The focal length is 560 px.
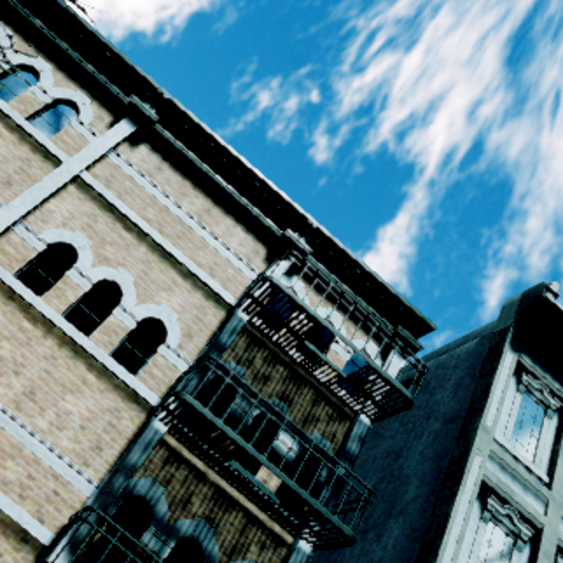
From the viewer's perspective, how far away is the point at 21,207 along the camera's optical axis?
29.1 ft

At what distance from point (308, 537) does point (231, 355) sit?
10.5 ft

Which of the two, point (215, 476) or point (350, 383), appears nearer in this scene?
point (215, 476)

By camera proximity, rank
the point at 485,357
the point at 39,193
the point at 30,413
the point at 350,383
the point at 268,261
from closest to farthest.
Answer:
the point at 30,413
the point at 39,193
the point at 350,383
the point at 268,261
the point at 485,357

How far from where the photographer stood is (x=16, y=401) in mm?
7532

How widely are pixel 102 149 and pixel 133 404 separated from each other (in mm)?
4854

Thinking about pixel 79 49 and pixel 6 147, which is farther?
pixel 79 49

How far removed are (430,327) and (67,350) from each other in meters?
7.46

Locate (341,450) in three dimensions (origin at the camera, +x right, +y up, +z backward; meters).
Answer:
(1.01, -2.99, -9.86)

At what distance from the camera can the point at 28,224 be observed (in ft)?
29.3

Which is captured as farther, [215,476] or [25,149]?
[25,149]

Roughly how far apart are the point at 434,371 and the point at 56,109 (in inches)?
399

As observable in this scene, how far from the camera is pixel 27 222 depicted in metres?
8.94

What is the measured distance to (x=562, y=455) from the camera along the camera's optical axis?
11.1m

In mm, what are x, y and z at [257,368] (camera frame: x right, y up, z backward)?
(-465, -1563, -9901)

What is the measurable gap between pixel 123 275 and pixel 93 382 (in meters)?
1.99

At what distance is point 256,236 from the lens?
11.4 m

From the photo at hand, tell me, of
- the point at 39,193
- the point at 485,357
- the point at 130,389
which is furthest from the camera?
the point at 485,357

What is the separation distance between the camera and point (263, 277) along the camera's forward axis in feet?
30.6

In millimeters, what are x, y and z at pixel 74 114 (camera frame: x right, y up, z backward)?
(-4076, 3230, -10726)

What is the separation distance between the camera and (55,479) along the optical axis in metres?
7.31

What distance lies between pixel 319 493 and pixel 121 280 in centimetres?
489

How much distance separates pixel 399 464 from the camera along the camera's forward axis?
38.6 ft
